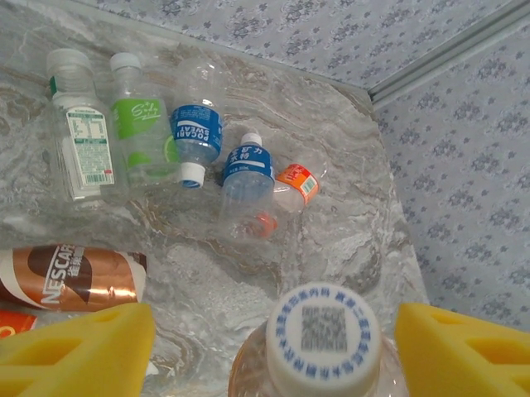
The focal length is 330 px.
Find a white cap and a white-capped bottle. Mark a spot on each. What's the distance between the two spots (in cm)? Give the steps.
White cap: pixel (192, 171), depth ~ 36.6 cm
White-capped bottle: pixel (87, 161), depth ~ 28.5 cm
Gap in the image plane ~ 7.5 cm
Depth gap = 36.6 - 28.5 = 8.1 cm
Distance = sqrt(gap in the image plane**2 + depth gap**2) = sqrt(7.5**2 + 8.1**2) = 11.0 cm
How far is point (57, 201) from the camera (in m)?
0.316
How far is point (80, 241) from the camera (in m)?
0.319
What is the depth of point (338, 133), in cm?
64.4
